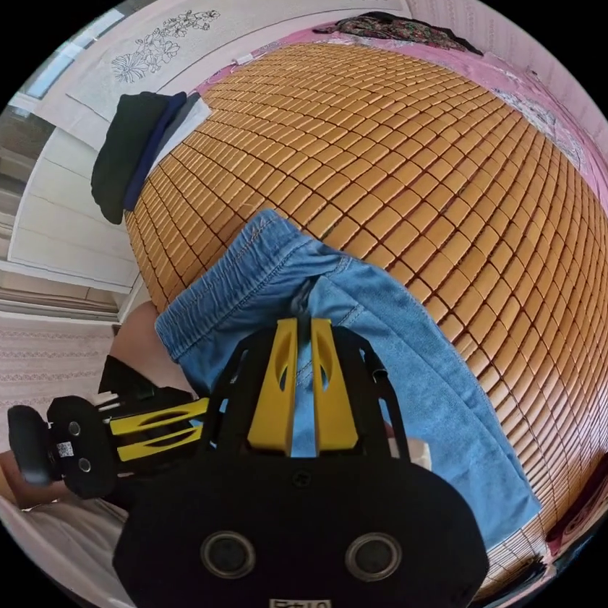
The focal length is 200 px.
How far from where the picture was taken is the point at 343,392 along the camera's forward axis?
0.236 ft

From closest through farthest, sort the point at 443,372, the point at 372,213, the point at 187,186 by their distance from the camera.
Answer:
the point at 443,372, the point at 372,213, the point at 187,186

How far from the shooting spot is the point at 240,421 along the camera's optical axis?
60mm

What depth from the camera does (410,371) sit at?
0.160 meters

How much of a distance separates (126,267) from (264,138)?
129.8 cm

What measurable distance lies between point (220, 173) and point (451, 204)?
34.5 cm

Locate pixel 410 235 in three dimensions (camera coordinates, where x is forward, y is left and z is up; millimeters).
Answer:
(196, -115, 76)

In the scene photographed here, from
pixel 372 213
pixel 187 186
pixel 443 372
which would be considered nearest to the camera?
pixel 443 372

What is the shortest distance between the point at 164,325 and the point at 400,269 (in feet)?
0.875

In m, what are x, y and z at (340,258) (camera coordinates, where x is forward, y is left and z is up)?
(0.174, -0.032, 0.040)

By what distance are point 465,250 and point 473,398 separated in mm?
157

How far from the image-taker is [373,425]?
0.059 meters

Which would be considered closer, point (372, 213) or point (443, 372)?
point (443, 372)

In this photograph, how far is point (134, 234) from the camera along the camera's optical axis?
357 millimetres

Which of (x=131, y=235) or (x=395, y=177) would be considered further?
(x=131, y=235)

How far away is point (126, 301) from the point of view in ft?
3.709

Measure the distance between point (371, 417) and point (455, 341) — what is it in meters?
0.167

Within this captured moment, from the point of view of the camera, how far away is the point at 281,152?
26.0 cm

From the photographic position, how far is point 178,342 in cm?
19.6

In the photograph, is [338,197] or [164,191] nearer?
[338,197]

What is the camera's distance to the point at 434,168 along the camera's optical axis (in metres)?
0.200

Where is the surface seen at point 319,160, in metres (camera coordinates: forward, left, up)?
(0.242, -0.020, 0.198)

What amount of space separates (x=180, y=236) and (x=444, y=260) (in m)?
0.376
